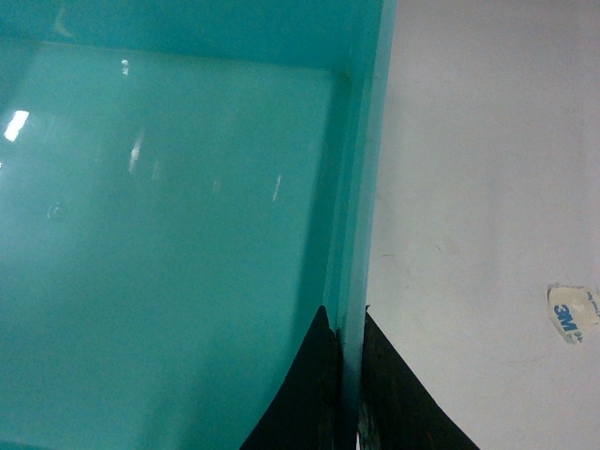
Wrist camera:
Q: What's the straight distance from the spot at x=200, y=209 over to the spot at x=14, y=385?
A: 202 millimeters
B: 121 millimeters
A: B
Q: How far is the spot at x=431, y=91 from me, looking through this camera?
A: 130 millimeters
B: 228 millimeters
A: B
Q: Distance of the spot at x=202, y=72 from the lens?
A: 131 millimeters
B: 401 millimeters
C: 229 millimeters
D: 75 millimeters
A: C
